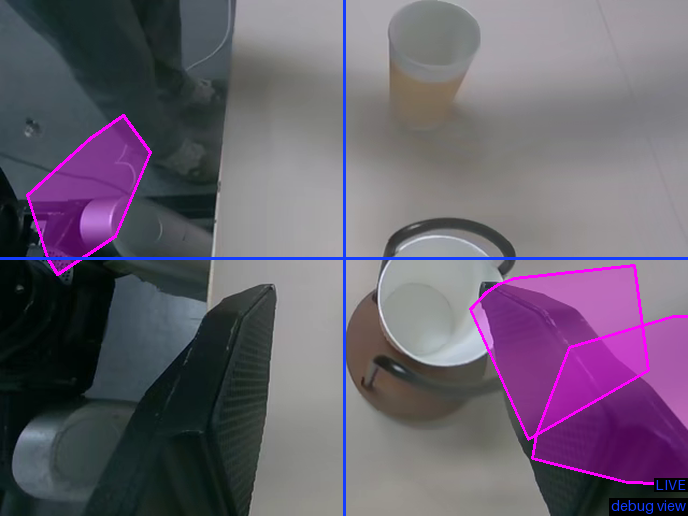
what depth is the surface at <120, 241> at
44.0 centimetres
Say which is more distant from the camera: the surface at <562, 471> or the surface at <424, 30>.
The surface at <424, 30>
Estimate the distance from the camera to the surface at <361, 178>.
37.3 centimetres
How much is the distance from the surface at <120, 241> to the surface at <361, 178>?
26.1 centimetres
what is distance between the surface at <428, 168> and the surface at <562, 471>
32.9 centimetres
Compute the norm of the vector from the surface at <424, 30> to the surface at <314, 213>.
17.6 centimetres
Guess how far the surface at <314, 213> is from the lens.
36.2 centimetres
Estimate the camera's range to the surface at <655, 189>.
36.4 centimetres
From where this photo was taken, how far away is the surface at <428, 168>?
37.5 centimetres
